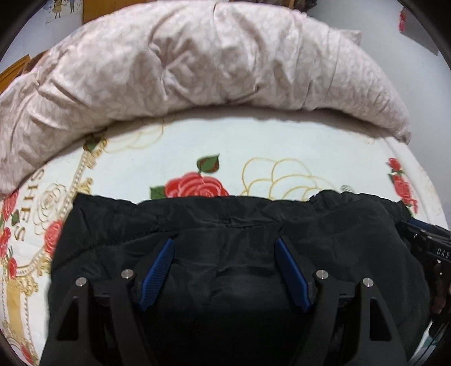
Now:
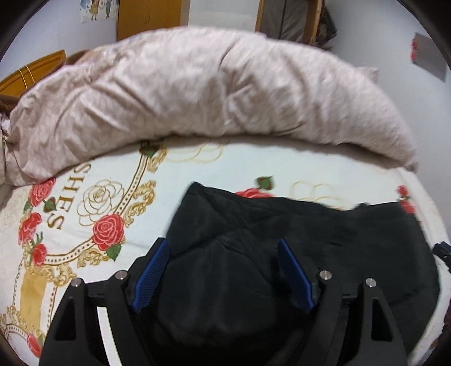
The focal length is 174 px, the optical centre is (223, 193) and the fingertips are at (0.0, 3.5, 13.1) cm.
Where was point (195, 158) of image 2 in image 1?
[132, 145]
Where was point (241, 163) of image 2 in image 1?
[183, 143]
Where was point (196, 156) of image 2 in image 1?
[134, 142]
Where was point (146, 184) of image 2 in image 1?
[84, 183]
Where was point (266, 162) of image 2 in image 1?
[216, 138]
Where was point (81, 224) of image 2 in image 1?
[36, 233]
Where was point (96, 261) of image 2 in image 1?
[48, 269]
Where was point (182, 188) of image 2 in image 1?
[114, 182]
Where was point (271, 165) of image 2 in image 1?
[221, 141]
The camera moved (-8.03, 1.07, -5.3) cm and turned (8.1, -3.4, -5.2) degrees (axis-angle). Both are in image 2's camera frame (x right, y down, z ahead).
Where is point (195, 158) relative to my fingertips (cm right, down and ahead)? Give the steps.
Match in image 1: (132, 145)
Lens distortion: too large to triangulate
Estimated depth ~ 34.0 cm
Right of the camera = (x - centre x) * depth / focal length = (195 - 223) * 34.0 / 174 = -5.5 cm
Down from the camera = (y - centre y) * depth / focal length = (158 - 193) * 34.0 / 174 = -6.8 cm
From the fingertips = (right, down, depth) - fingertips = (-5.5, -6.8, 34.0) - (0.0, 3.5, 13.1) = (-5.5, -10.3, 20.9) cm
Between the fingers? no
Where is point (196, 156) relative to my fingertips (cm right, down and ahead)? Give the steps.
Match in image 1: (134, 142)
Lens distortion: too large to triangulate
Estimated depth ~ 34.5 cm
Right of the camera = (x - centre x) * depth / focal length = (196 - 223) * 34.5 / 174 = -5.4 cm
Down from the camera = (y - centre y) * depth / focal length = (156 - 193) * 34.5 / 174 = -7.3 cm
From the fingertips = (right, down, depth) - fingertips = (-5.4, -7.3, 34.5) - (0.0, 3.5, 13.1) = (-5.4, -10.8, 21.4) cm
Between the fingers? no
